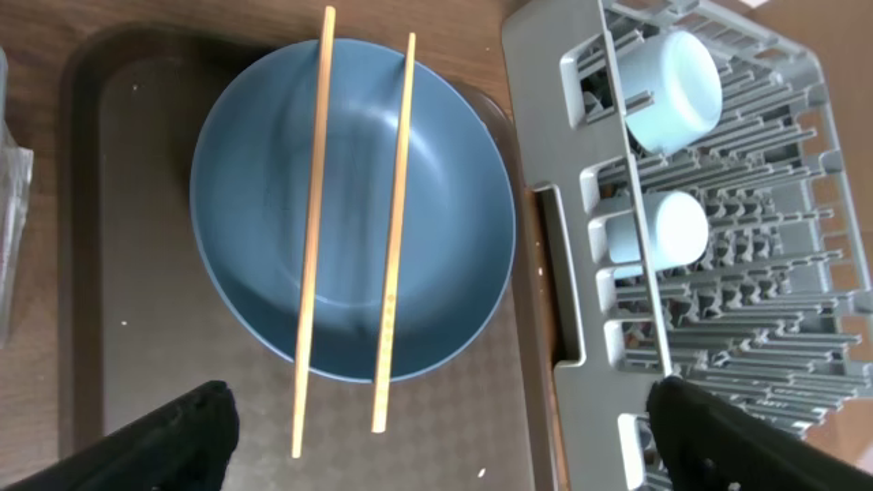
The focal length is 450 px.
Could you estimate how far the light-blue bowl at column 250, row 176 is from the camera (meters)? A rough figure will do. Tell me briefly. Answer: About 0.26 m from the camera.
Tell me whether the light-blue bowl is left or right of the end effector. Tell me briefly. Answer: It's left for the light-blue bowl.
